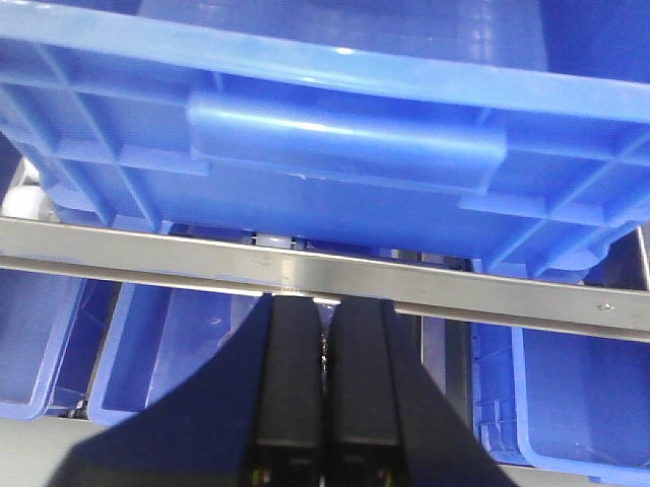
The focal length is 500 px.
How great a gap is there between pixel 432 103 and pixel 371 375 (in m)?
0.12

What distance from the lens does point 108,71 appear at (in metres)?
0.18

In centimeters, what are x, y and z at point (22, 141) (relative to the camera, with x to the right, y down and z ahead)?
(-12.7, -3.5, 22.2)

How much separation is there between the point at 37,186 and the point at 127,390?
1.414 ft

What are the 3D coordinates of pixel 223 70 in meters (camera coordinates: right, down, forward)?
(-0.029, -0.049, 0.164)

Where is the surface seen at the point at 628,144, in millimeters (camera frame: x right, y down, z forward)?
(114, -28, 183)

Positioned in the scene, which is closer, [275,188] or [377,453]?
[377,453]

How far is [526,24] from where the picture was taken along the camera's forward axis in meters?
0.42

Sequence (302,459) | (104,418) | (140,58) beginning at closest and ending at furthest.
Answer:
1. (302,459)
2. (140,58)
3. (104,418)

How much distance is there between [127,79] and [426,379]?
14.9 cm

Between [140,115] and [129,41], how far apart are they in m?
0.03

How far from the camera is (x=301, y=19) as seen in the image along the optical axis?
40.8cm

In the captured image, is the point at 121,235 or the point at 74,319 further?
the point at 74,319

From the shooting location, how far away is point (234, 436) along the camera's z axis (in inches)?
2.54

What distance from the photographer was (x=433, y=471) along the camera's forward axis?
6.4 centimetres

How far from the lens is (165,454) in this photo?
2.37 inches

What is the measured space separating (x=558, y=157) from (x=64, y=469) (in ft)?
0.55

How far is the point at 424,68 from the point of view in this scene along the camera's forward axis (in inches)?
6.45

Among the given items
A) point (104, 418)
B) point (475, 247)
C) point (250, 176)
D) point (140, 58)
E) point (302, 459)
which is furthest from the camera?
point (104, 418)

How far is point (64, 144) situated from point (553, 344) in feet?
2.59

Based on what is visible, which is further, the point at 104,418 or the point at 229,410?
the point at 104,418

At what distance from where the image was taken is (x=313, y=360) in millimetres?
90

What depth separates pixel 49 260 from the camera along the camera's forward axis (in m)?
0.32
